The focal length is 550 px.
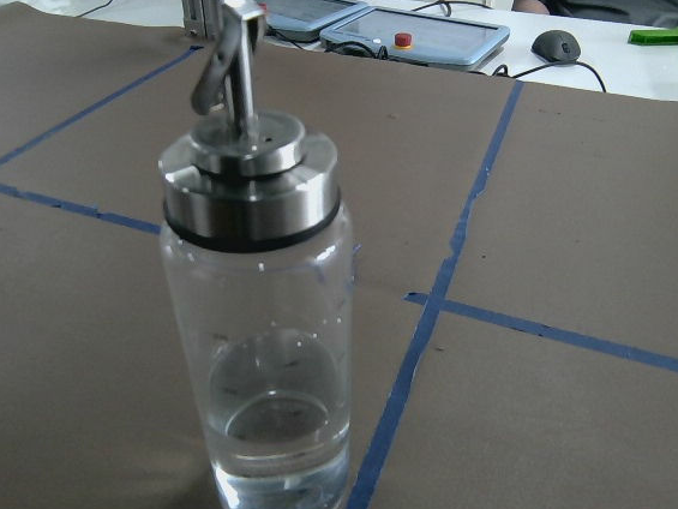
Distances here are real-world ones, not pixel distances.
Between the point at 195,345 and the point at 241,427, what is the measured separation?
0.038m

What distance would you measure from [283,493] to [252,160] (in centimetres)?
13.9

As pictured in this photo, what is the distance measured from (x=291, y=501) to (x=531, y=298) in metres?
0.207

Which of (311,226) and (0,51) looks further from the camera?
(0,51)

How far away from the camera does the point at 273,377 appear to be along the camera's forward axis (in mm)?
182

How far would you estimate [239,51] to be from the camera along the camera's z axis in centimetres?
13.9

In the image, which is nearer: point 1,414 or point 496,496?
point 496,496

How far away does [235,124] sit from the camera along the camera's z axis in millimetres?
152

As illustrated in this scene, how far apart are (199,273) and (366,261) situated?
231 millimetres

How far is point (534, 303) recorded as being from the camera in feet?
1.157

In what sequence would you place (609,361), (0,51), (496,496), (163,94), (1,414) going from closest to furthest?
1. (496,496)
2. (1,414)
3. (609,361)
4. (163,94)
5. (0,51)

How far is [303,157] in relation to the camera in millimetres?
155

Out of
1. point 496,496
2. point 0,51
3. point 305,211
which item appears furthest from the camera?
point 0,51

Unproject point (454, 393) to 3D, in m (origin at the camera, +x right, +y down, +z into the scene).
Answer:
(0.062, 0.074, 0.297)

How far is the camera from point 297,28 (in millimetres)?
1022

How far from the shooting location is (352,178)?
469 mm

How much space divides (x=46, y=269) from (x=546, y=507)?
1.084ft

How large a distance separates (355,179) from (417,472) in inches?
10.42

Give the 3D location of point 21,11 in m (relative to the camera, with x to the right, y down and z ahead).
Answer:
(-0.485, -0.371, 0.842)

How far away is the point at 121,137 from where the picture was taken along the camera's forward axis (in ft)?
1.714

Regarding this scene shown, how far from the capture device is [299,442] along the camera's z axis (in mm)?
205

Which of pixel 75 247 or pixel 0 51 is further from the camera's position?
pixel 0 51

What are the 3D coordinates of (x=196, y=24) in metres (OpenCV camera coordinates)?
(-0.185, -0.299, 0.717)
